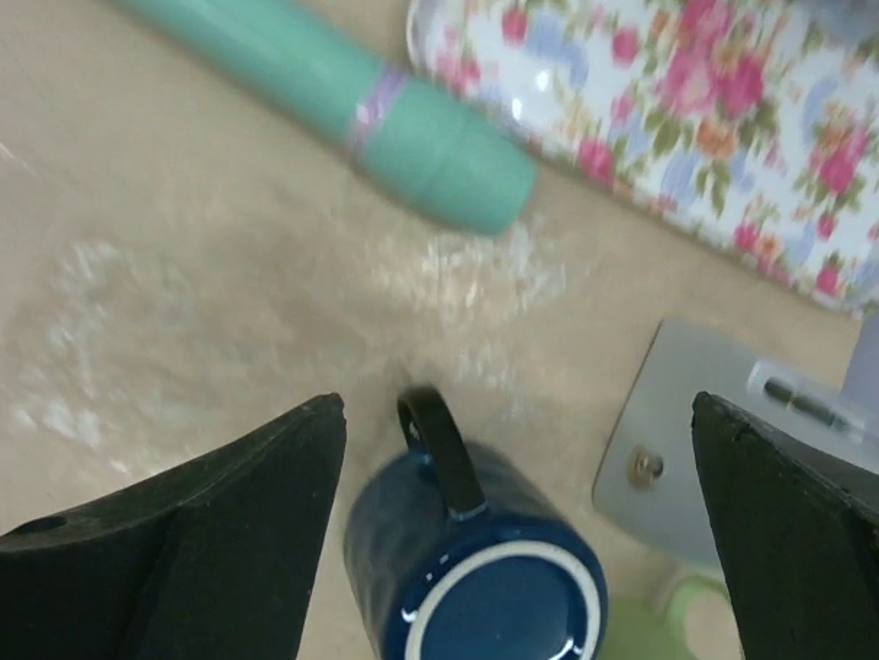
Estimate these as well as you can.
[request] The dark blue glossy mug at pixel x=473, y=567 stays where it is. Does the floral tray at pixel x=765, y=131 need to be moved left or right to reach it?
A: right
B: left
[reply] B: left
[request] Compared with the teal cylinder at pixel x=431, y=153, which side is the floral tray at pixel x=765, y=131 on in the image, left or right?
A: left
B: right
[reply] B: right
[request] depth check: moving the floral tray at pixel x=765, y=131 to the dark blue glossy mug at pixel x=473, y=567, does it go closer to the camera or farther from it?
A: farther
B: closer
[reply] B: closer
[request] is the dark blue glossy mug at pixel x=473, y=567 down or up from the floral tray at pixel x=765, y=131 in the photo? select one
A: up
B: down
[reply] B: down
